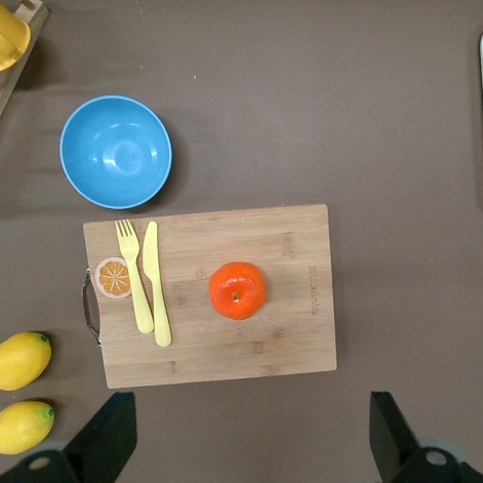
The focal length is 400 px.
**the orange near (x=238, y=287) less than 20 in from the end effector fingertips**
Yes.

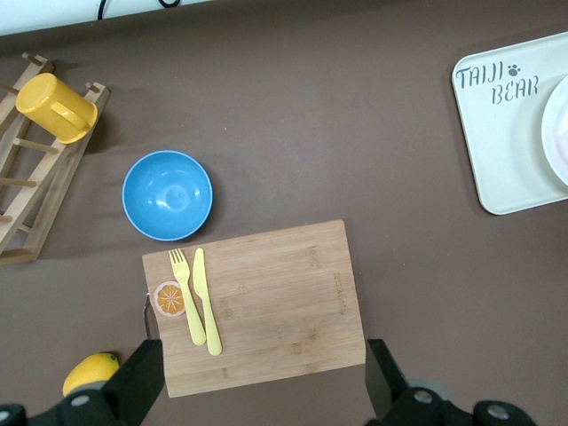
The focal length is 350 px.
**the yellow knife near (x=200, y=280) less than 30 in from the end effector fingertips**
Yes.

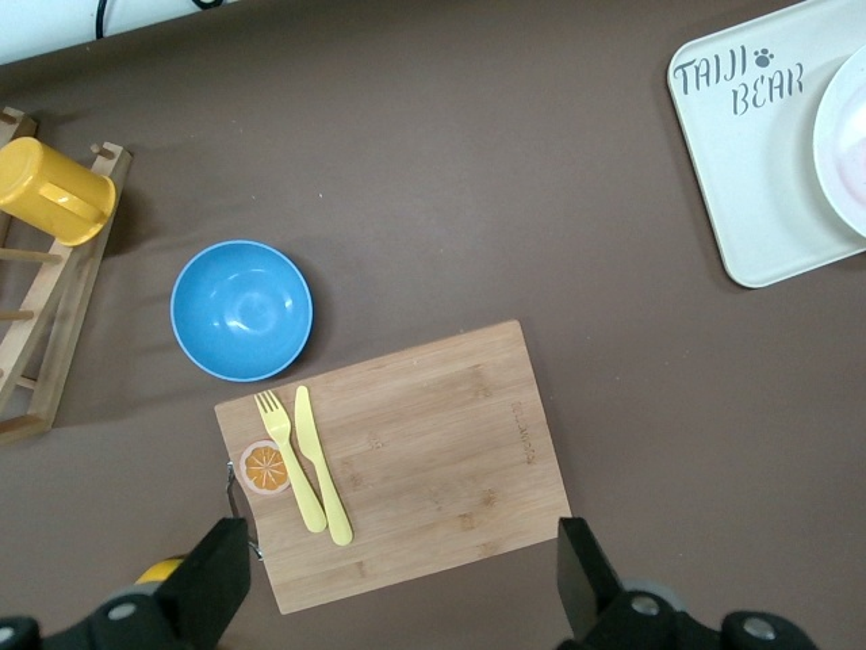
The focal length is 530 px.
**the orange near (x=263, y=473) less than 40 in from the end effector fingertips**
Yes.

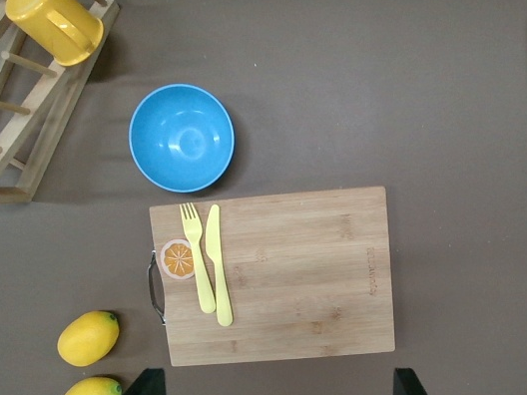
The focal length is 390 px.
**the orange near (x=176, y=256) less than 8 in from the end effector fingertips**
No.

